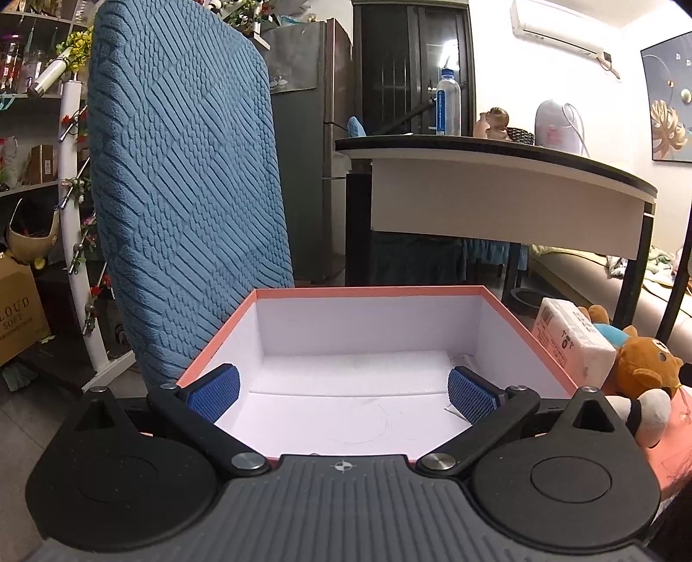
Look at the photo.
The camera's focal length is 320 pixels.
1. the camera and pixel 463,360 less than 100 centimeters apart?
Yes
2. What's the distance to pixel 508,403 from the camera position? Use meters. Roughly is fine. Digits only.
0.08
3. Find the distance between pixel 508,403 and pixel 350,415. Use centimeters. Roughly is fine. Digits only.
31
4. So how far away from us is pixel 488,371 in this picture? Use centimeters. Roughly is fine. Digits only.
40
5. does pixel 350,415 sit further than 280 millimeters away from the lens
Yes
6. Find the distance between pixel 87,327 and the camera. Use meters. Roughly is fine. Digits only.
0.64
